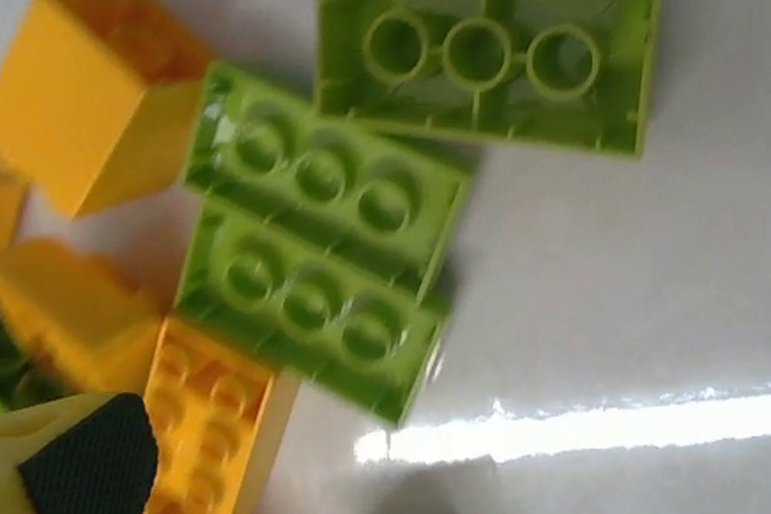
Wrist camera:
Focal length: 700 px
Operator: Which direction should the orange brick located at column 85, row 94 be nudged, right or left, to bring it sideways toward the green brick located at column 483, row 59 in the picture?
Robot: right
Operator: For a person standing opposite the camera and facing it, which side of the orange brick located at column 85, row 94 is the green brick located at column 483, row 59 on from their point of view, left or right?
Robot: left
